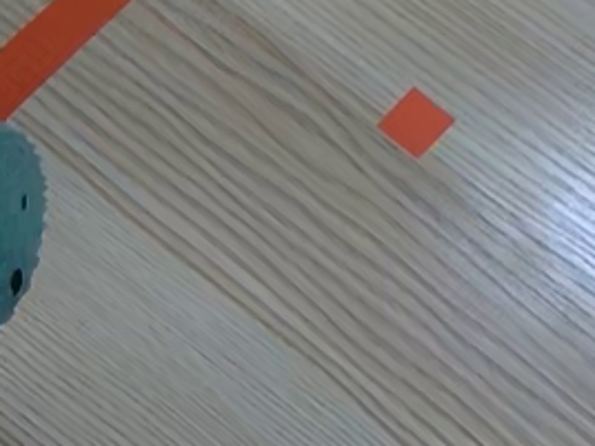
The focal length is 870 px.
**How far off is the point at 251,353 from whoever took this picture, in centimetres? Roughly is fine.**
approximately 29 centimetres

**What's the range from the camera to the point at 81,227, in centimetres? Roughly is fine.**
approximately 30 centimetres

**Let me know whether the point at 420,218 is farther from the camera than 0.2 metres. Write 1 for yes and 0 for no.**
1

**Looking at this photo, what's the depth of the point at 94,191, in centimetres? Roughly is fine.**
approximately 30 centimetres

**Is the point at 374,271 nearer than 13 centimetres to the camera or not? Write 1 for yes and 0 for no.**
0

